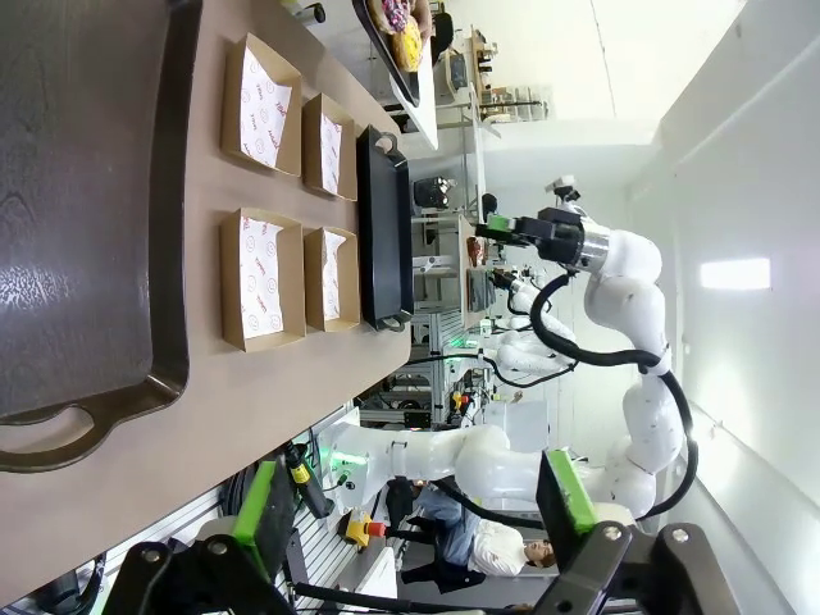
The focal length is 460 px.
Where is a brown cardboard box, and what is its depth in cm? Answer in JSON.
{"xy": [288, 249], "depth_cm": 56.1}
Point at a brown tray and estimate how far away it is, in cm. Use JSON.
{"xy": [98, 73], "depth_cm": 26.3}
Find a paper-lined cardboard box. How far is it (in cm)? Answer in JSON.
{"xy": [337, 144], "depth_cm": 73.2}
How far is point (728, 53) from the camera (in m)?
2.137
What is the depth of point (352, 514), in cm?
107.2
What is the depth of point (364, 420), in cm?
255.3
